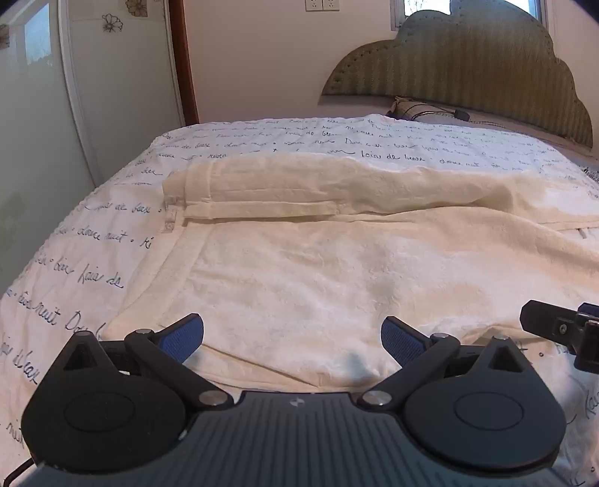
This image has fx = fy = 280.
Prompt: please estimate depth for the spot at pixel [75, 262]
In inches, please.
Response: 10.4in

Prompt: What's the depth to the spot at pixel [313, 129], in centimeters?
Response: 61.9cm

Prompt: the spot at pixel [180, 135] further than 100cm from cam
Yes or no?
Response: no

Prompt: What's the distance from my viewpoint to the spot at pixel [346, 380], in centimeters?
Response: 16.5cm

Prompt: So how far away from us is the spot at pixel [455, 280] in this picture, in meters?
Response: 0.220m

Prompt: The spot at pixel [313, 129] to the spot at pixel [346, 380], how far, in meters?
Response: 0.588m

